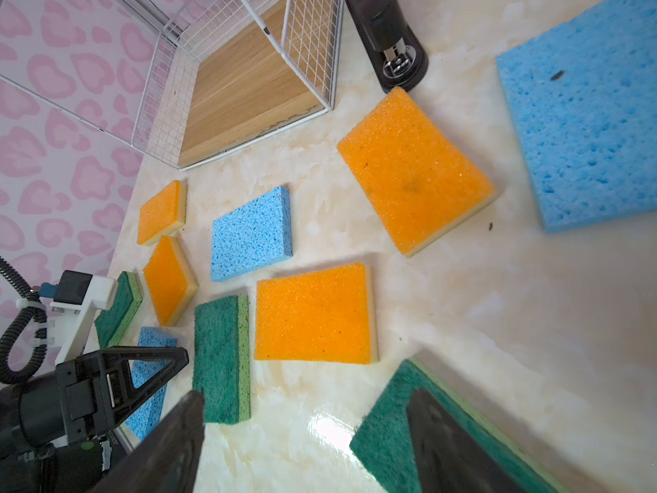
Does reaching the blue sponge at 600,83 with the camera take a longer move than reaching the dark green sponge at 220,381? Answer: No
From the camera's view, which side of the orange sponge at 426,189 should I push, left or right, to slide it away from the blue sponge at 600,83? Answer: Right
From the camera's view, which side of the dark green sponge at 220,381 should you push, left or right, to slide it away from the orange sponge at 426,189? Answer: Right
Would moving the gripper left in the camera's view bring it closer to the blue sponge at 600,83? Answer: No
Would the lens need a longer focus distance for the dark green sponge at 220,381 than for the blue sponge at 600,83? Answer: Yes
